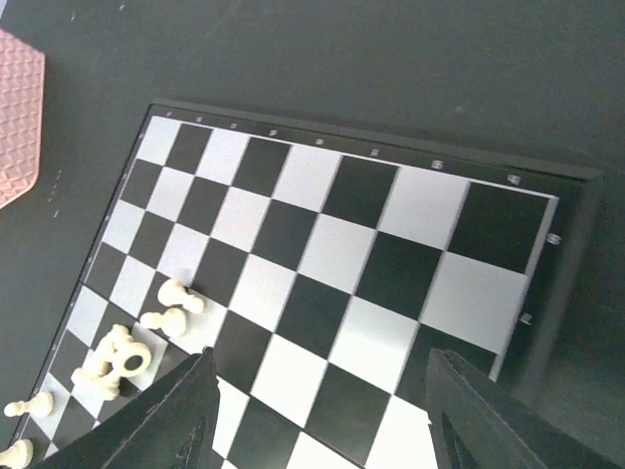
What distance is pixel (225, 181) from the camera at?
Its depth is about 23.1 cm.
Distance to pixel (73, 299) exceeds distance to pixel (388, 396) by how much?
Just about 11.2 cm.
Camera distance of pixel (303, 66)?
The camera is 24.5 cm from pixel (303, 66).
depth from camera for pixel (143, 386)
22.2 cm.
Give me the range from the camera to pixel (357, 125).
About 21.6 cm.
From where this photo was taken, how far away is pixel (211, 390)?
9.0 cm or so.
